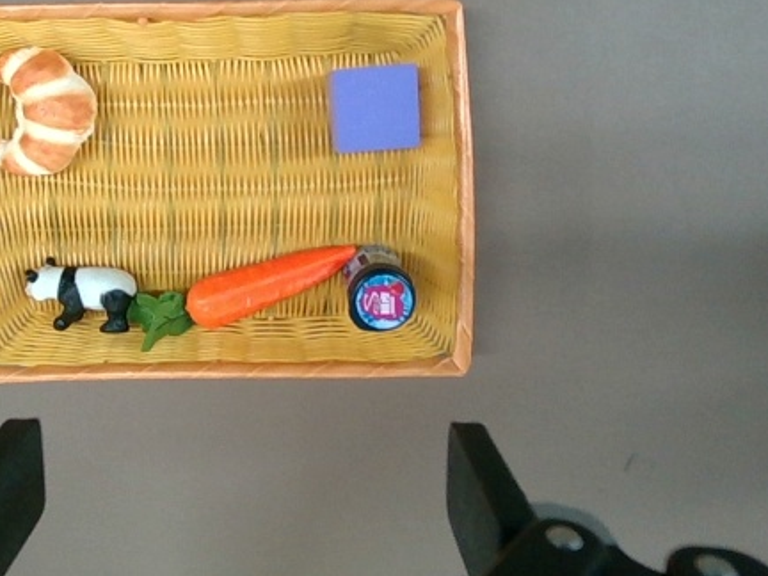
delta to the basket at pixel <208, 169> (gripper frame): 5.6 centimeters to the left, 5.4 centimeters up, 40.9 centimeters forward
